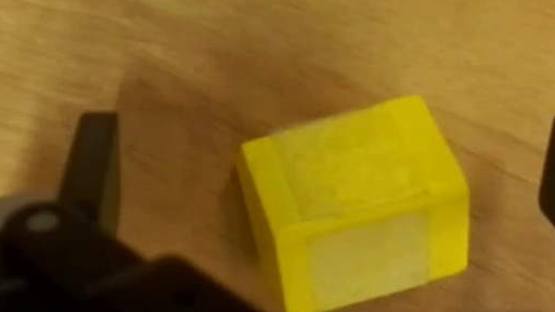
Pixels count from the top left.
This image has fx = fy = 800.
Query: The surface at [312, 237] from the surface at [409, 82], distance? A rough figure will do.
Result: 6 cm
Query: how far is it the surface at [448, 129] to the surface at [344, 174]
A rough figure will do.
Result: 5 cm
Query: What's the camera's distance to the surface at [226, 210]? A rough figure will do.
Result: 20 cm
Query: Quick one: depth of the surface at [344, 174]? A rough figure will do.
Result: 17 cm
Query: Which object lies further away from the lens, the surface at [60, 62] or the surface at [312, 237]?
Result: The surface at [60, 62]
